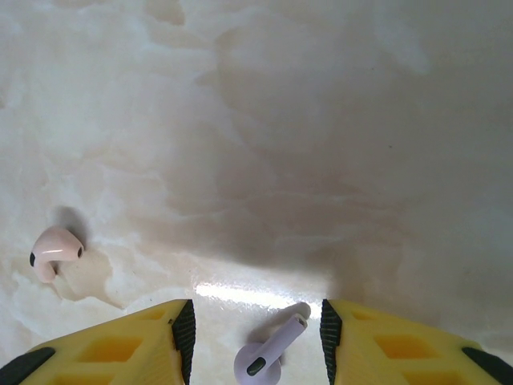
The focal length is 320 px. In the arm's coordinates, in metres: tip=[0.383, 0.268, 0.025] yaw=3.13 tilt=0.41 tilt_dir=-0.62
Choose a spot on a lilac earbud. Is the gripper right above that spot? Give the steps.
Lilac earbud: pixel (257, 366)
Spot straight below the gripper: (272, 292)
Gap right in the picture ~ -0.003 m
Gap up in the picture ~ -0.023 m
Picture right, in the arm's axes = (cos(yaw), sin(yaw)) = (cos(3.13), sin(3.13)) = (-1.000, 0.012)
Picture up, in the arm's axes = (-sin(yaw), cos(yaw)) = (-0.012, -1.000)
Move = gap right * picture right + gap up * picture up = -0.003 * (-1.000, 0.012) + (-0.023) * (-0.012, -1.000) = (0.003, 0.023) m
Target = tip + move = (0.383, 0.268) + (0.003, 0.023) = (0.386, 0.291) m
Distance to move = sqrt(0.003**2 + 0.023**2) = 0.023 m
Lined up (within 0.02 m)? 0.023 >= 0.02, so no
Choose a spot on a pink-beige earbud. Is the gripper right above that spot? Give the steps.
Pink-beige earbud: pixel (56, 245)
Spot straight below the gripper: (272, 292)
Gap right in the picture ~ -0.082 m
Gap up in the picture ~ 0.011 m
Picture right, in the arm's axes = (cos(yaw), sin(yaw)) = (cos(3.13), sin(3.13)) = (-1.000, 0.012)
Picture up, in the arm's axes = (-sin(yaw), cos(yaw)) = (-0.012, -1.000)
Move = gap right * picture right + gap up * picture up = -0.082 * (-1.000, 0.012) + 0.011 * (-0.012, -1.000) = (0.082, -0.012) m
Target = tip + move = (0.383, 0.268) + (0.082, -0.012) = (0.465, 0.256) m
Distance to move = sqrt(0.082**2 + (-0.012)**2) = 0.083 m
Lined up (within 0.02 m)? 0.083 >= 0.02, so no
